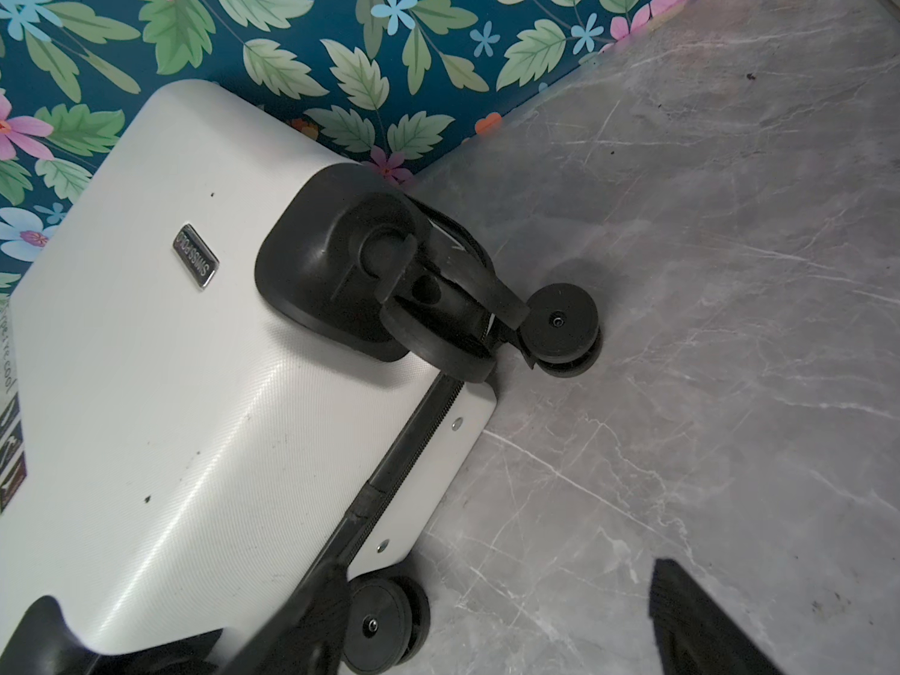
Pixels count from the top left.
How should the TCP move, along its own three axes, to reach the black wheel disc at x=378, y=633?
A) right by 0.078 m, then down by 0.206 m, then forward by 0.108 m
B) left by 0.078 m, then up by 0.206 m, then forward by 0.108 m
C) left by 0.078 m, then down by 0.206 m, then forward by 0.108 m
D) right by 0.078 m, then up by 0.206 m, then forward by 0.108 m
C) left by 0.078 m, then down by 0.206 m, then forward by 0.108 m
